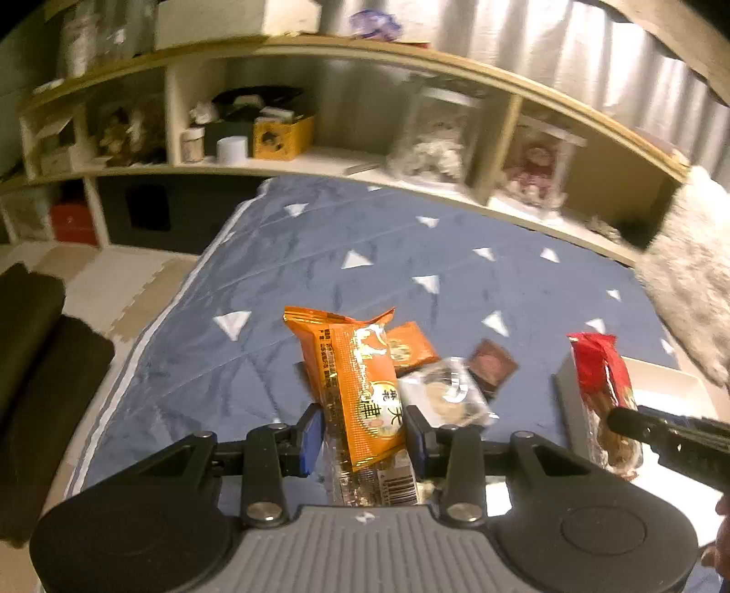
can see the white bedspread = NO.
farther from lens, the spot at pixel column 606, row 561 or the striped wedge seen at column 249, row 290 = No striped wedge in this image.
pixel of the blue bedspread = column 319, row 255
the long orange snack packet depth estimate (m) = 0.141
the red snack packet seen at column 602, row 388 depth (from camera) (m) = 0.208
